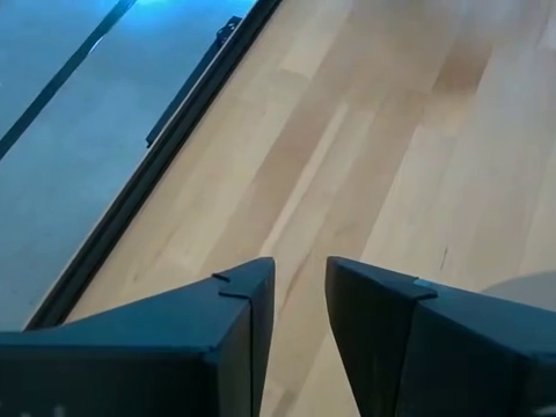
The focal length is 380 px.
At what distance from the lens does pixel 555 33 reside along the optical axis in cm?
48.4

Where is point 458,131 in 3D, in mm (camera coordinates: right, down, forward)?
(205, -88, 433)

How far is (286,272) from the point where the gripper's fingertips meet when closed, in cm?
27.0

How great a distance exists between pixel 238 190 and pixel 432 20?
0.357 meters

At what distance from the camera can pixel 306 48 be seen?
50.7cm

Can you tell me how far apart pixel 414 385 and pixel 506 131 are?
17.78 inches

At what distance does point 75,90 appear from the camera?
5.264ft

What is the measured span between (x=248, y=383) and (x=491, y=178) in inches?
16.43

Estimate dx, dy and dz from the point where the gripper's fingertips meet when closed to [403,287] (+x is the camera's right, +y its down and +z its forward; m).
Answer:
(0.018, -0.004, -0.034)

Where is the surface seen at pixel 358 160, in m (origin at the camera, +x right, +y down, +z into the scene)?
(0.091, -0.054, 0.427)

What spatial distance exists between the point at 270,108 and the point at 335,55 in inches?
4.69

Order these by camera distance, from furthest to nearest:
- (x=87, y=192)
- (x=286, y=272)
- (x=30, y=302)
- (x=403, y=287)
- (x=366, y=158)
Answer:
(x=87, y=192) > (x=30, y=302) > (x=366, y=158) > (x=286, y=272) > (x=403, y=287)

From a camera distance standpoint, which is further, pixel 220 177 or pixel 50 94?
pixel 50 94

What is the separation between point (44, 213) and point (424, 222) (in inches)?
54.94

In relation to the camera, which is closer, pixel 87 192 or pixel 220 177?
pixel 220 177

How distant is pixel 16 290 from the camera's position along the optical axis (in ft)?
4.041

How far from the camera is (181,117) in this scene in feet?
1.504

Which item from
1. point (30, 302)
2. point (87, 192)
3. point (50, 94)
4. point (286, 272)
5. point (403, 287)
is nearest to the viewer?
point (403, 287)

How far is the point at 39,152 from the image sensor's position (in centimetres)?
147.5

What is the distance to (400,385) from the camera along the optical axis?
6.6 cm

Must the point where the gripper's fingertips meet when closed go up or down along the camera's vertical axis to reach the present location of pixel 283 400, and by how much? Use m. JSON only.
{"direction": "down", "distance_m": 0.148}

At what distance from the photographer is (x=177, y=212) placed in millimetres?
415

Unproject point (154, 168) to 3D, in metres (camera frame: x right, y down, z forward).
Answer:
(-0.143, -0.046, 0.430)

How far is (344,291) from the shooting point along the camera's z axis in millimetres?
93

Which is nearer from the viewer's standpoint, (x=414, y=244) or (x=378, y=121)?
(x=414, y=244)

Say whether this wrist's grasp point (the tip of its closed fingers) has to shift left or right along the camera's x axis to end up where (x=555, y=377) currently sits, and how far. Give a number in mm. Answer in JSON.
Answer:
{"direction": "right", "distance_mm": 21}

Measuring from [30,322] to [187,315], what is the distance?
0.386m
